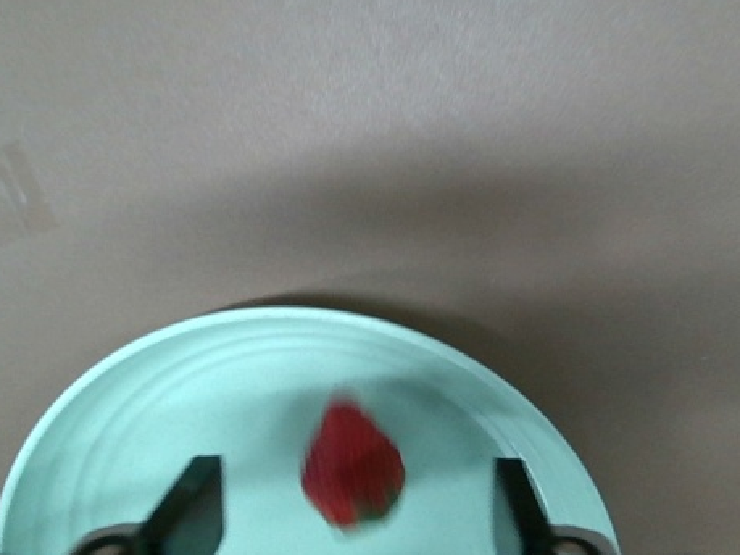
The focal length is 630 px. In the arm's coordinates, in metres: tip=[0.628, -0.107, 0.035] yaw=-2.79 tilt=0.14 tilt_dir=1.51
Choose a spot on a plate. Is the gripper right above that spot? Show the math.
Plate: pixel (232, 384)
Going straight down, the gripper lands at: (366, 440)
Error right in the picture ≈ -0.044 m
Error up in the picture ≈ 0.012 m
Picture right, in the arm's axes = (cos(yaw), sin(yaw)) = (cos(-2.79), sin(-2.79)) = (-0.939, -0.344)
Picture up, in the arm's axes = (-sin(yaw), cos(yaw)) = (0.344, -0.939)
Move = error right × picture right + error up × picture up = -0.044 × (-0.939, -0.344) + 0.012 × (0.344, -0.939) = (0.045, 0.004) m
Target = tip + move = (0.628, -0.107) + (0.045, 0.004) = (0.673, -0.103) m
Length of the move = √(0.045² + 0.004²) = 0.045 m
Lined up (within 0.02 m)? 0.045 ≥ 0.02, so no
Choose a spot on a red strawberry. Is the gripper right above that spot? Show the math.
Red strawberry: pixel (353, 475)
Going straight down, the gripper lands at: (366, 440)
Error right in the picture ≈ -0.004 m
Error up in the picture ≈ -0.007 m
Picture right, in the arm's axes = (cos(yaw), sin(yaw)) = (cos(-2.79), sin(-2.79)) = (-0.939, -0.344)
Picture up, in the arm's axes = (-sin(yaw), cos(yaw)) = (0.344, -0.939)
Move = error right × picture right + error up × picture up = -0.004 × (-0.939, -0.344) + (-0.007) × (0.344, -0.939) = (0.001, 0.008) m
Target = tip + move = (0.628, -0.107) + (0.001, 0.008) = (0.629, -0.099) m
Length of the move = √(0.001² + 0.008²) = 0.008 m
Lined up (within 0.02 m)? 0.008 < 0.02, so yes
